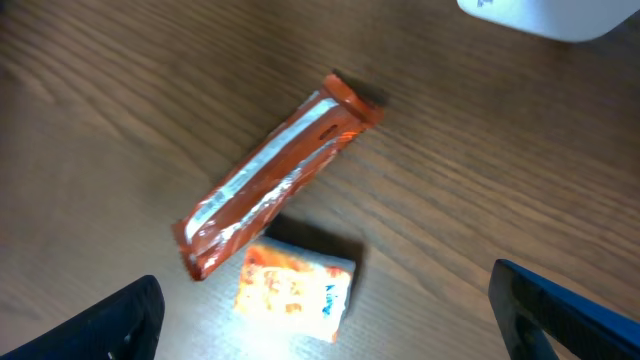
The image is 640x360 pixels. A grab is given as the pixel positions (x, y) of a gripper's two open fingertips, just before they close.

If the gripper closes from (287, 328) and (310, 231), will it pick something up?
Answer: Yes

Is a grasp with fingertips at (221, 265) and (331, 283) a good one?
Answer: No

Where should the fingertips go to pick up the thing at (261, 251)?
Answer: [[286, 221], [310, 339]]

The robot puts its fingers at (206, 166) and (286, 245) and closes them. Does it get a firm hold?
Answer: No

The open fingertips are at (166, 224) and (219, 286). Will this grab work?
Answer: No

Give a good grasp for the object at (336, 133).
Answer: [[245, 146], [301, 212]]

